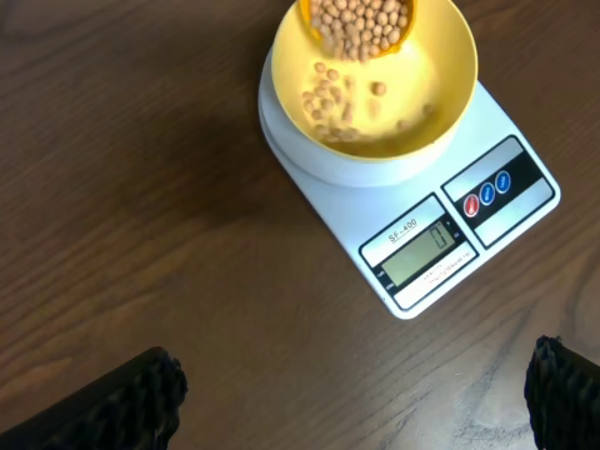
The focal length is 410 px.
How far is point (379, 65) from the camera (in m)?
0.28
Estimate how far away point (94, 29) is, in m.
0.33
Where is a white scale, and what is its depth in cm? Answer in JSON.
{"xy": [420, 229], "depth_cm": 28.3}
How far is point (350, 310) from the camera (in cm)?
29.4
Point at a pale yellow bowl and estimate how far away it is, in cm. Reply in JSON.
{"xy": [429, 74], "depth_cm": 27.7}
